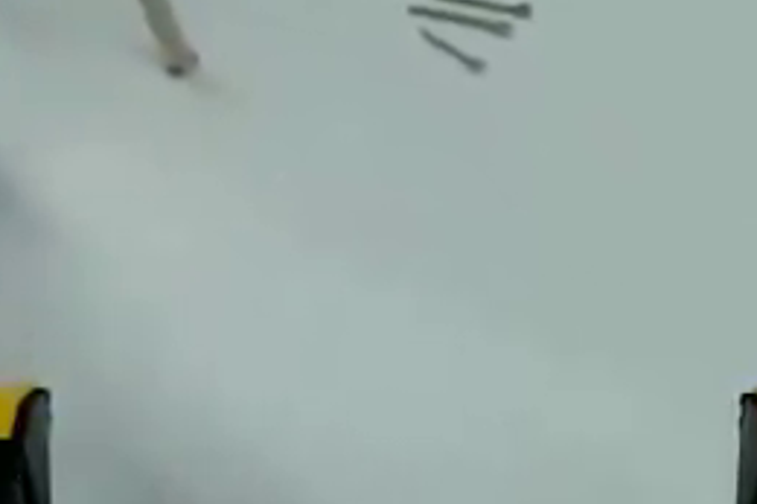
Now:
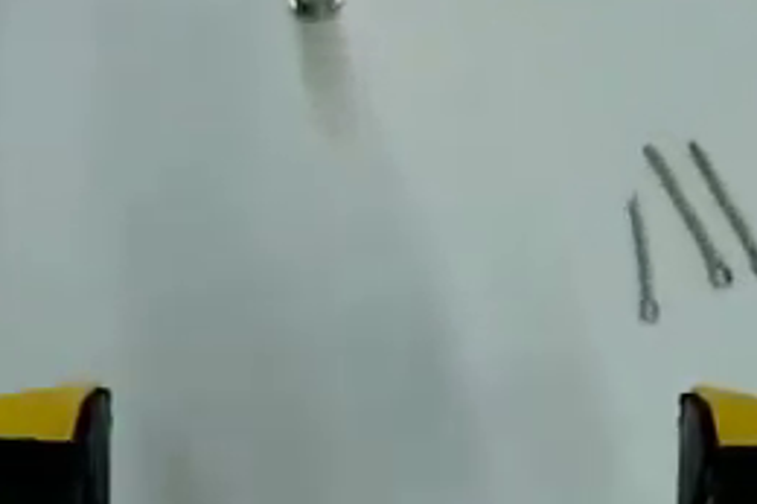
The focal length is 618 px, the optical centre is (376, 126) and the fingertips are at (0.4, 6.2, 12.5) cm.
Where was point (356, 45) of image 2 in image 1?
[219, 72]
